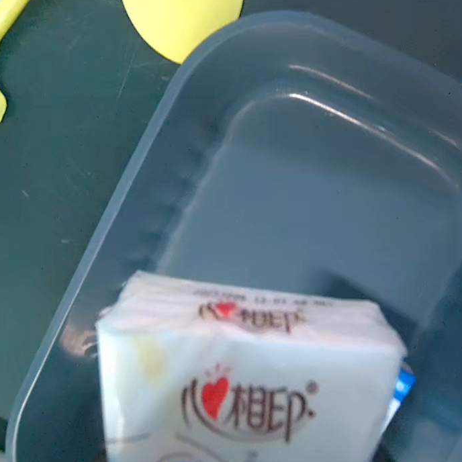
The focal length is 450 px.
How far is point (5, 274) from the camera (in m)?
0.273
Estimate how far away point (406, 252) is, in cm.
22.7
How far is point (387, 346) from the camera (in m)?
0.074
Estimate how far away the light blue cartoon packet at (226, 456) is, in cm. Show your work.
Real size ≈ 4.4 cm
Edge pixels: (108, 456), (371, 456)
Size in pixels = 371 − 108 = 263 px
Depth = focal length × real size ÷ size in pixels = 450 × 4.4 ÷ 263 = 7.5 cm
